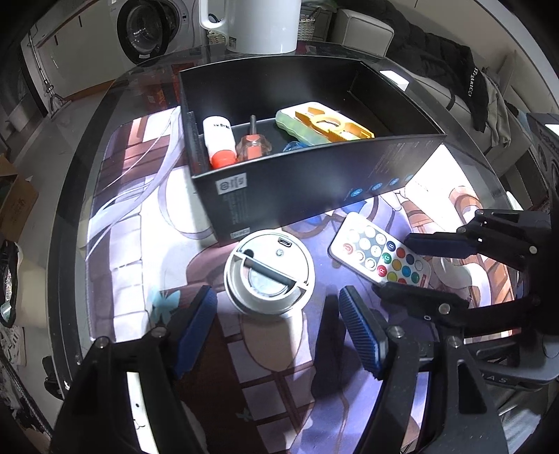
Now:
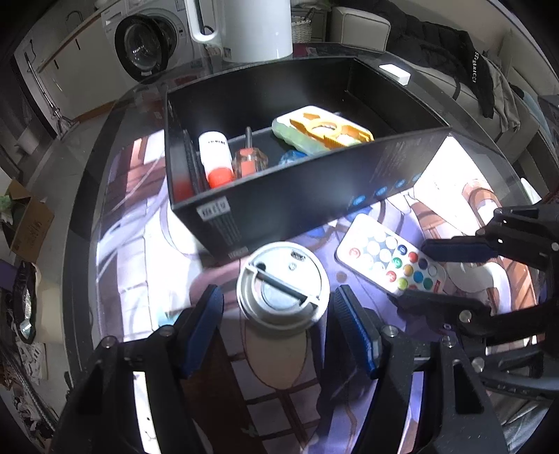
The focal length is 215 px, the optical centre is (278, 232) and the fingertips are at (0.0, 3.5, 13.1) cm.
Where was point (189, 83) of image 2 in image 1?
[199, 65]
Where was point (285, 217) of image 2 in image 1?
[290, 201]
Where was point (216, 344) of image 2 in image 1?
[212, 329]
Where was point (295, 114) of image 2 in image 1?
[300, 107]
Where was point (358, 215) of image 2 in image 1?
[351, 212]
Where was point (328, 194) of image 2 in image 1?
[328, 184]
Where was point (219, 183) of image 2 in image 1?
[222, 165]
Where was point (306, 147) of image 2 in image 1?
[309, 140]
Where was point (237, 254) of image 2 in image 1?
[238, 234]
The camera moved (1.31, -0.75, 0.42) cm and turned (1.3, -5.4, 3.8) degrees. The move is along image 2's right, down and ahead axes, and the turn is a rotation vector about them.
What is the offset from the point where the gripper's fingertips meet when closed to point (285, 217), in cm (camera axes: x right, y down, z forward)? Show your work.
Same point in image 1: (290, 201)
Lens distortion: small
With the camera's turn undone = (290, 201) rotated by (-1.3, 5.4, -3.8) degrees = (308, 204)
Parallax in x = 308 - 285 = 23 px
Pixels from centre = 308 - 278 = 30 px
Depth = (focal length · move right - pixels from centre · move ahead) / parallax = (215 · 1.31 - 30 · 0.42) / 23 = (281.65 - 12.6) / 23 = 269.05 / 23 = 11.7 cm
Right of the camera = (x - centre x) · depth / focal length = (285 - 278) · 11.7 / 215 = 0.4 cm
Down from the camera = (y - centre y) · depth / focal length = (217 - 232) · 11.7 / 215 = -0.8 cm
Offset = (right, down, depth) - fingertips = (0.4, -0.8, 11.7) - (0.0, 3.5, 13.1) = (0.4, -4.3, -1.4) cm
Between the fingers? no
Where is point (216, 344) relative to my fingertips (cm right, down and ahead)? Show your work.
Same point in image 1: (212, 329)
Lens distortion: too large to triangulate
Depth ≈ 11.6 cm
Right of the camera ≈ -3.8 cm
Down from the camera ≈ 6.9 cm
Offset = (right, down, depth) - fingertips = (-3.8, 6.9, 11.6) - (0.0, 3.5, 13.1) = (-3.8, 3.4, -1.5) cm
Between the fingers? no
